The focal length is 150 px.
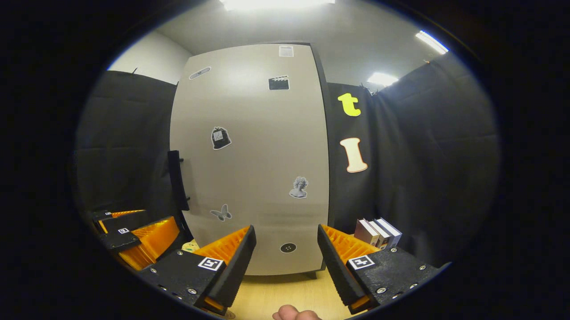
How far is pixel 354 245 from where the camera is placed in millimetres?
89

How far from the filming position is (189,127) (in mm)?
233

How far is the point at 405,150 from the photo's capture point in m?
0.723

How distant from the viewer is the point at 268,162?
253mm

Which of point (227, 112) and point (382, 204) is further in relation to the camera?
point (382, 204)

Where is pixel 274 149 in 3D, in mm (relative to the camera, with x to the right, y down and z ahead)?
(-20, -28, 252)

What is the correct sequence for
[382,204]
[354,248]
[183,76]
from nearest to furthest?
[354,248], [183,76], [382,204]

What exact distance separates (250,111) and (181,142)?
0.165 m

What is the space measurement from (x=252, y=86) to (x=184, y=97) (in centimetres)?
16.1

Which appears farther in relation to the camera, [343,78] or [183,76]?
[343,78]

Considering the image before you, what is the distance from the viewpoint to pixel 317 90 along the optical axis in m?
0.247

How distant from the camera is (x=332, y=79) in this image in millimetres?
1088

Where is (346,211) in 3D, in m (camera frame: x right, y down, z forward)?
(0.444, 0.401, 0.922)

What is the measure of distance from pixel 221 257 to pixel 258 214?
18.4 centimetres

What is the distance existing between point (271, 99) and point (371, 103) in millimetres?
1222

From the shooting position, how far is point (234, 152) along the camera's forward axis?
24.7 centimetres

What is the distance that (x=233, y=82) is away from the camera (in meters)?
0.230

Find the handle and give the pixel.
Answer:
(177,179)
